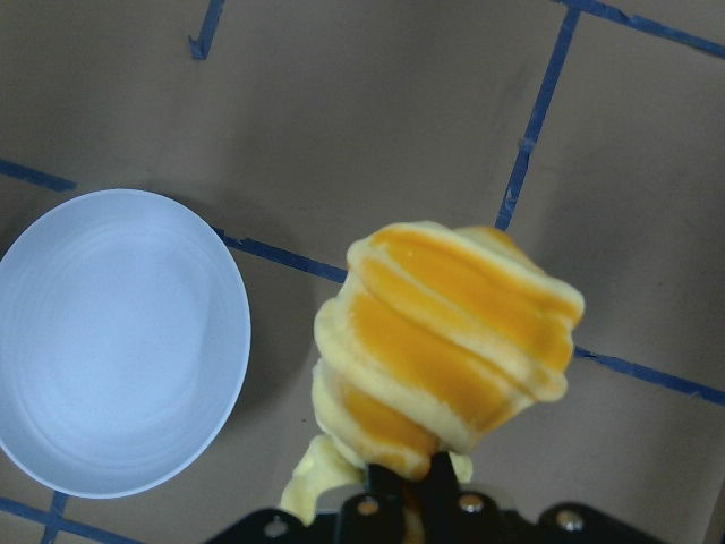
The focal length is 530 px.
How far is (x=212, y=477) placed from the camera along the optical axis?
0.39 meters

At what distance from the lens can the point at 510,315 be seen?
161 millimetres

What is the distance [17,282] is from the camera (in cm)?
36.4

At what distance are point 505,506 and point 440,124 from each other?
302 mm

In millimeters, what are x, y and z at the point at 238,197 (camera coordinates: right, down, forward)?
(-90, -55, 378)

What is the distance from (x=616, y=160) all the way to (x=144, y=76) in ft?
1.12

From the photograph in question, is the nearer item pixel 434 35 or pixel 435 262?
pixel 435 262

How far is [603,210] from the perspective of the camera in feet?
1.24

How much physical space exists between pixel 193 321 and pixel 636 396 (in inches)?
12.84

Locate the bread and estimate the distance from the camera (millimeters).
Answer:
(448, 341), 158 millimeters

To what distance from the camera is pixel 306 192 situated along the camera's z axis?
37.7cm

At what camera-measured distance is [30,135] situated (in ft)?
1.23

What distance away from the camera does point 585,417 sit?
385 millimetres

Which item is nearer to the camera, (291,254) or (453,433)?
(453,433)

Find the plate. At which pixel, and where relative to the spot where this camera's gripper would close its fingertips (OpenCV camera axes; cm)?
[114, 341], offset (-19.0, -0.9, 21.6)

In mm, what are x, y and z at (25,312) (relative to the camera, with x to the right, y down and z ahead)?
(-239, 27, 371)

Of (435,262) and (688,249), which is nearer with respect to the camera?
(435,262)

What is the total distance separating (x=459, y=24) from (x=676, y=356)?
287 mm

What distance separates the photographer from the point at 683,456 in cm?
38.7
